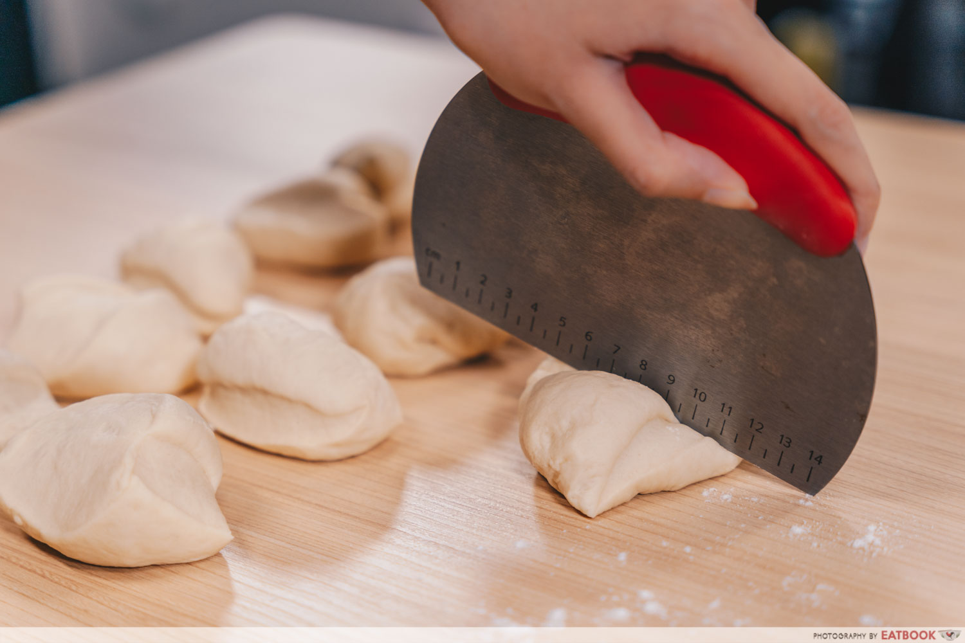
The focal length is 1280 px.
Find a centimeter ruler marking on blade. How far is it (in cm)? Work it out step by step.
Position in the image: (630, 367)
Endpoints: (428, 263), (818, 465)
Apparent size = √((818 - 428)² + (465 - 263)²) = 439 px
Actual size ≈ 14.1 cm
Depth = focal length × actual size / apparent size = 1280 × 14.1 / 439 = 41.1 cm
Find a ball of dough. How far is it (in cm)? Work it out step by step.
Position in the image: (610, 438)
Endpoints: (519, 409), (729, 469)
Apparent size = √((729 - 519)² + (469 - 409)²) = 218 px
Actual size ≈ 6.6 cm
Depth = focal length × actual size / apparent size = 1280 × 6.6 / 218 = 38.8 cm
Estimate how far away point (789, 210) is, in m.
0.364
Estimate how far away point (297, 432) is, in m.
0.406
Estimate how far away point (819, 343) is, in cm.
37.8
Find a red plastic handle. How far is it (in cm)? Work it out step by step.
Position in the image: (745, 152)
Endpoints: (490, 82), (855, 224)
Apparent size = √((855 - 490)² + (224 - 82)²) = 392 px
Actual size ≈ 11.0 cm
Depth = focal length × actual size / apparent size = 1280 × 11.0 / 392 = 35.9 cm
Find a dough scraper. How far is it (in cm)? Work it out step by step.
Position in the image: (663, 267)
Endpoints: (428, 144), (872, 379)
Apparent size = √((872 - 428)² + (379 - 144)²) = 502 px
Actual size ≈ 15.6 cm
Depth = focal length × actual size / apparent size = 1280 × 15.6 / 502 = 39.8 cm
